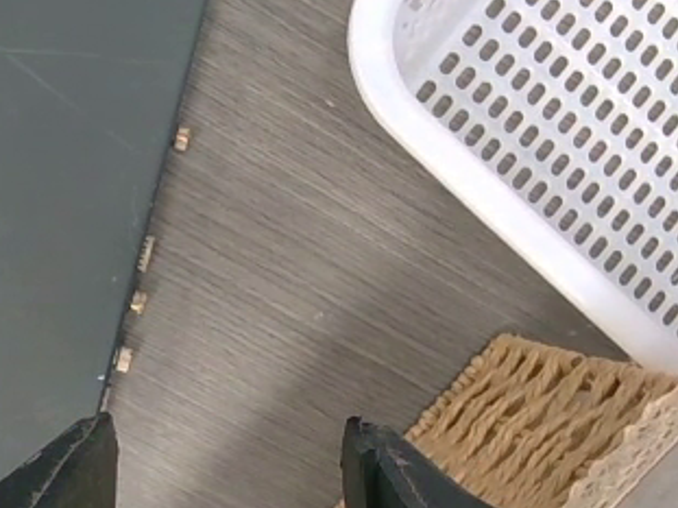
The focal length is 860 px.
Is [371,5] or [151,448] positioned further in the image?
[151,448]

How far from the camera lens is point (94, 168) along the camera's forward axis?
31.1 cm

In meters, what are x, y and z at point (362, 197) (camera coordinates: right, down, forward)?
(0.009, -0.024, 0.379)

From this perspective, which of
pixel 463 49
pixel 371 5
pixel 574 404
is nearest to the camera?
pixel 371 5

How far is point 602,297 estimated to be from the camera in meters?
0.290

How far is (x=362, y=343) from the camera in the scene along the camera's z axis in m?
0.379

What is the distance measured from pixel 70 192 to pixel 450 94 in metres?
0.170

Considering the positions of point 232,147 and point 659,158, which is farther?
point 659,158

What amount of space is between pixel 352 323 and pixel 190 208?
0.086 m

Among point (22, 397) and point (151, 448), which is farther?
point (151, 448)

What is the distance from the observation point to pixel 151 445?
35.7 cm

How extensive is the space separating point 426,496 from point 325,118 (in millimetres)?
284

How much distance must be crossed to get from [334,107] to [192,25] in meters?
0.080

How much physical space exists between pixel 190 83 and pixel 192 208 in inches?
2.04

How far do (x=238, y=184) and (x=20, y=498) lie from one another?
0.276 m

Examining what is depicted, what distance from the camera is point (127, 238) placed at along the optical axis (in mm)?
314

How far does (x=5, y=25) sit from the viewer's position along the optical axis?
12.04 inches

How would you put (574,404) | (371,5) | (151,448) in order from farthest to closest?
(151,448) > (574,404) > (371,5)

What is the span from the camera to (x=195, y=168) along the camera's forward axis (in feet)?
1.191

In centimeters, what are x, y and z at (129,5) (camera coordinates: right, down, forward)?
(-7.7, -9.1, 31.5)

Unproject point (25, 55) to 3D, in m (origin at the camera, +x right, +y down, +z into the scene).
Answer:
(-0.114, -0.072, 0.307)

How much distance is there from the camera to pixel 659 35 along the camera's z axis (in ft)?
1.333

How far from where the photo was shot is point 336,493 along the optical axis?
0.375 metres
